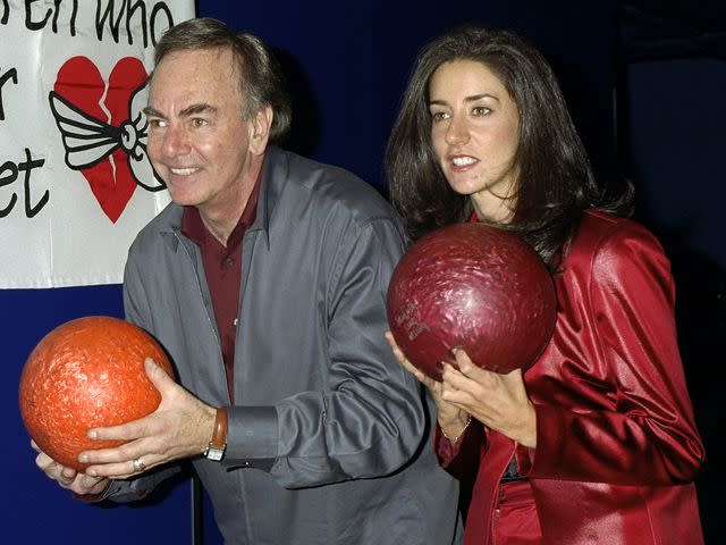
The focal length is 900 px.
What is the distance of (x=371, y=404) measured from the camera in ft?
5.87

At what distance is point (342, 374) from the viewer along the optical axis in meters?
1.84

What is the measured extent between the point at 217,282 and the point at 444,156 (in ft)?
2.03

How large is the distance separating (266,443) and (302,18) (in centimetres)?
208

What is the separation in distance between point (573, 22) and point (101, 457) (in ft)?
15.7

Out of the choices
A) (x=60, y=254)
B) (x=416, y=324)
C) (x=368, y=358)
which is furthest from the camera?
(x=60, y=254)

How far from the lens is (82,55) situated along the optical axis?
2.48 metres

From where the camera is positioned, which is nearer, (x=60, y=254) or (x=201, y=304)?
(x=201, y=304)

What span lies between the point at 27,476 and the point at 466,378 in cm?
145

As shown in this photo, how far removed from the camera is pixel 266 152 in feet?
6.91

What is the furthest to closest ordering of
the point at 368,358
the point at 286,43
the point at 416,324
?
the point at 286,43 → the point at 368,358 → the point at 416,324

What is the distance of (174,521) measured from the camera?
2.91 metres

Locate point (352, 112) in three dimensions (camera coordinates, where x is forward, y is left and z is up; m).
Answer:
(3.66, 0.04, 0.65)

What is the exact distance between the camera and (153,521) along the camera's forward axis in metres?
2.83

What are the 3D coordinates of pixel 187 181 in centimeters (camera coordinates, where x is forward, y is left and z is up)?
(195, 38, 20)

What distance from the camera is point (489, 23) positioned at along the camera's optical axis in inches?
184

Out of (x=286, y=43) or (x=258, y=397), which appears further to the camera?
(x=286, y=43)

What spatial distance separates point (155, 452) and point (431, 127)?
899mm

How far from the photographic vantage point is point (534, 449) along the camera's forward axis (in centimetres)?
161

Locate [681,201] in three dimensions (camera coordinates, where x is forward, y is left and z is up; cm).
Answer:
(895, -317, 71)

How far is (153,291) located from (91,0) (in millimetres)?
910

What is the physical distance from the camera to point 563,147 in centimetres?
182

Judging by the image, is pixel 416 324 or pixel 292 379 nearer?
pixel 416 324
